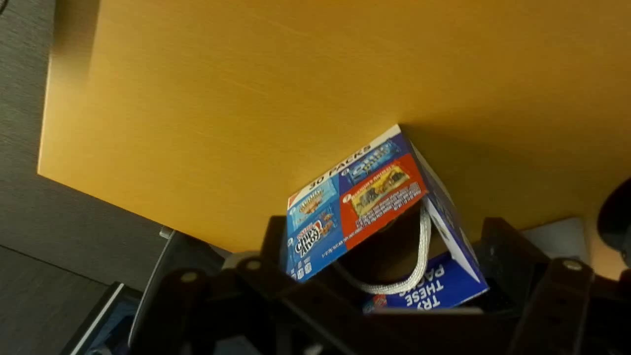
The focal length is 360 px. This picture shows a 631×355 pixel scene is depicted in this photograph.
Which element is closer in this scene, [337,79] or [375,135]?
[337,79]

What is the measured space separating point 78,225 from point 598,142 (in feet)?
7.690

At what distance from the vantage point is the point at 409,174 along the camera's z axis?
43.9cm

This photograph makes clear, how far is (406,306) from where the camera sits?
20.12 inches

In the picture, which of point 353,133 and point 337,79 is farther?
point 353,133

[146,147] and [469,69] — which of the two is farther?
[146,147]

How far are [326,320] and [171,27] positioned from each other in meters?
0.567

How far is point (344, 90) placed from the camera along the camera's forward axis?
22.52 inches

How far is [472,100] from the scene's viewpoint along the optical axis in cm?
56.8

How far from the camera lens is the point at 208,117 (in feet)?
1.992

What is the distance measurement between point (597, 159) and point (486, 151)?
0.185 m

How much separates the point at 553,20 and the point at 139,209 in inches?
29.94

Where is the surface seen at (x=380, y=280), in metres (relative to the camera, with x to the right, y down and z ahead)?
(0.103, 0.164, 0.586)

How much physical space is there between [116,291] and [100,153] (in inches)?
75.79

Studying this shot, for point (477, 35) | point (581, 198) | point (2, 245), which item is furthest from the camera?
point (2, 245)

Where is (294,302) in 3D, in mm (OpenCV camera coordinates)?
(-6, 31, 90)

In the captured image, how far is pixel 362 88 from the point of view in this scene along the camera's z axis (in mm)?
569

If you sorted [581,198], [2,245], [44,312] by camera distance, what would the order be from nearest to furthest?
[581,198], [44,312], [2,245]

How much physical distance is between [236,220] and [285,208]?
103mm

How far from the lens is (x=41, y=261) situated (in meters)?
2.216

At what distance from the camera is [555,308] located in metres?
0.088

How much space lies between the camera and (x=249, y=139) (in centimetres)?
62.2

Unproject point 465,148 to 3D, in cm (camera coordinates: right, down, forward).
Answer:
(24.9, -5.3, 60.9)
